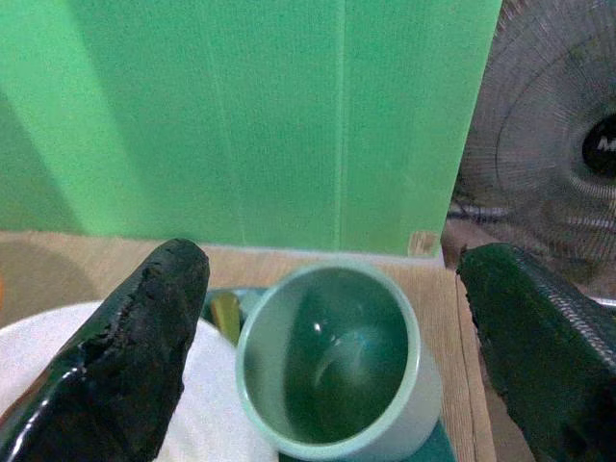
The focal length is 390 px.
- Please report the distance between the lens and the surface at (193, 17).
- 0.22 m
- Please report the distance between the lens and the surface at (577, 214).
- 0.56 m
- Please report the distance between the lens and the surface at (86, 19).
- 0.23 m
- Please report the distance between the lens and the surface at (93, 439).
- 0.06 m
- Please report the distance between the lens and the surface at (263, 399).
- 0.18 m
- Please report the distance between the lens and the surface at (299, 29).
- 0.22 m
